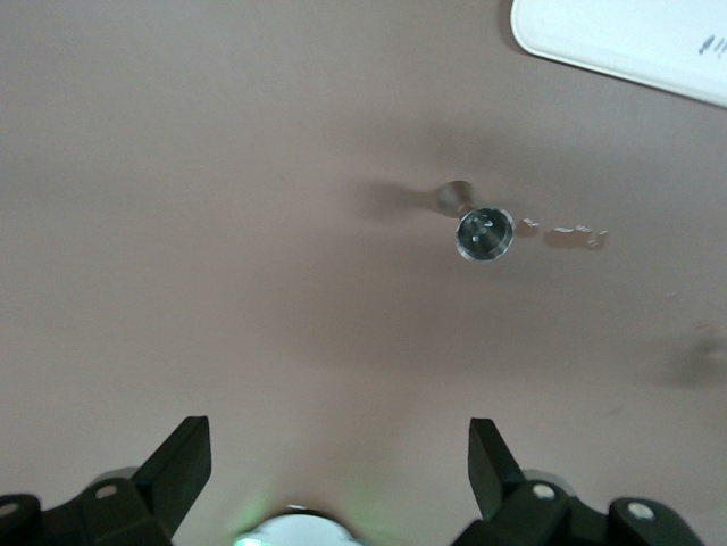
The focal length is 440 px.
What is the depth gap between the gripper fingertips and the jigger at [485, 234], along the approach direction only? Around 0.206 m.
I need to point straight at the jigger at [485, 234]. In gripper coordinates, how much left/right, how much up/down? Right: 0.107 m and up: 0.080 m.
